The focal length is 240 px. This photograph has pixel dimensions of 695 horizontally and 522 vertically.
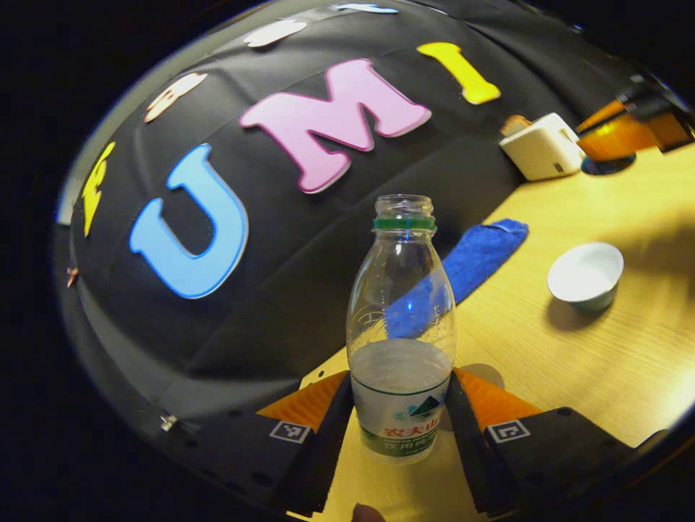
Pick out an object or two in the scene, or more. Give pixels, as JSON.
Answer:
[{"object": "water bottle", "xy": [402, 319]}, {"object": "teacup", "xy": [585, 275]}, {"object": "pale wooden table", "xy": [654, 348]}]

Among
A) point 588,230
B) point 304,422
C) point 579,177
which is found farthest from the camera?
point 579,177

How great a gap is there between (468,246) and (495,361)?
0.326 metres

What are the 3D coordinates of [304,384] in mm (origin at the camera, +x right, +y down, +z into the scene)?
(-140, 384, 567)

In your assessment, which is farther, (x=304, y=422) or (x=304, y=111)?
(x=304, y=111)

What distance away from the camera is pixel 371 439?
11.1 cm

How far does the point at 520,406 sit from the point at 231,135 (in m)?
0.633

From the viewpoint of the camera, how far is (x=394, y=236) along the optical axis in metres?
0.104

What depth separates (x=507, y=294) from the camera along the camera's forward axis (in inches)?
11.39

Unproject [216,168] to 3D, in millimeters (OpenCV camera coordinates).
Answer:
(-305, -226, 423)

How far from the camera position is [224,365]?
1.849ft

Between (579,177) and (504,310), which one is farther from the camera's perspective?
(579,177)

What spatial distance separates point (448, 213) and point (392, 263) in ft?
1.602

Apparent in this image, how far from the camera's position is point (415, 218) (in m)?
0.100

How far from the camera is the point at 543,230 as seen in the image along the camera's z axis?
326 mm

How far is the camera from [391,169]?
1.553 ft

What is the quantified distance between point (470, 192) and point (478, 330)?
0.408 metres

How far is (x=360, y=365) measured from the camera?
10.6 centimetres
